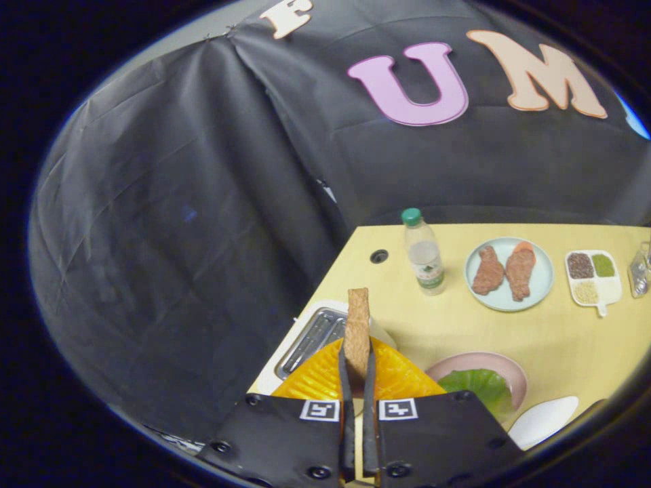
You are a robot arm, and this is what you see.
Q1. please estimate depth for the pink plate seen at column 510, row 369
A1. 20.1 cm

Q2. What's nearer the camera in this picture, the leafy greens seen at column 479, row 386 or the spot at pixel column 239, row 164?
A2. the leafy greens seen at column 479, row 386

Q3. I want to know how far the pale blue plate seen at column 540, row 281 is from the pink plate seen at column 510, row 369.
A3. 22.8 cm

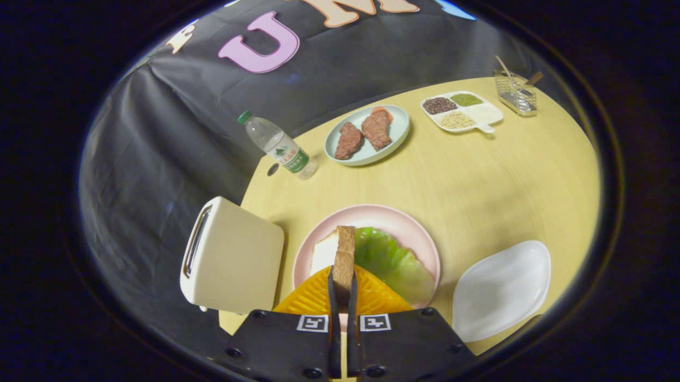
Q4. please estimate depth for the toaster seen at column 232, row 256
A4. 22.2 cm

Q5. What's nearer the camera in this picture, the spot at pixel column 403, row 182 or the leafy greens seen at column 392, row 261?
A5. the leafy greens seen at column 392, row 261

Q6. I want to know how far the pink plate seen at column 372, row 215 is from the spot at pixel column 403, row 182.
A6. 8.3 cm

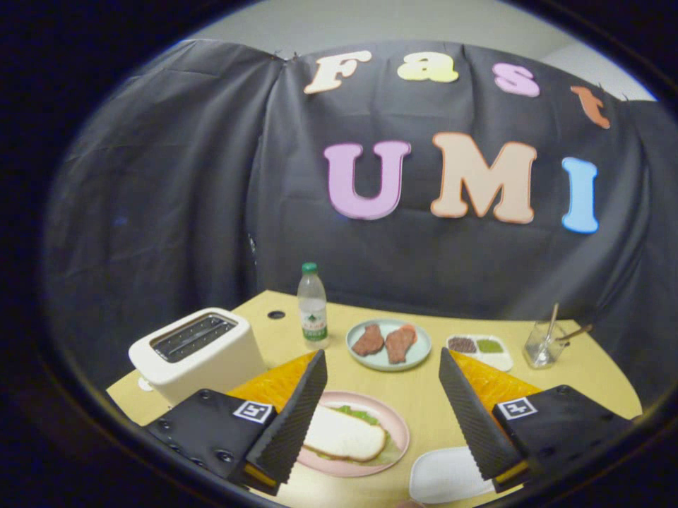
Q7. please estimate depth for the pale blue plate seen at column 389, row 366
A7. 42.2 cm

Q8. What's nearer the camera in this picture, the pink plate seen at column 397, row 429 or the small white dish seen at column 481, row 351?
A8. the pink plate

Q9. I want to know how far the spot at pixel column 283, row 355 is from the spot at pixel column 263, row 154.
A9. 81.2 cm

